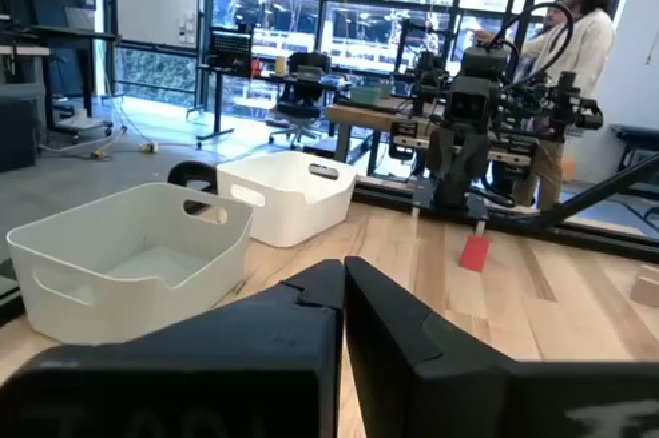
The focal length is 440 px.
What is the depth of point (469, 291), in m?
0.511
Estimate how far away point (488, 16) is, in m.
4.022
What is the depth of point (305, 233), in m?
0.582
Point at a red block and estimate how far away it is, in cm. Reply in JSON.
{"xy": [473, 258], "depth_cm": 57.5}
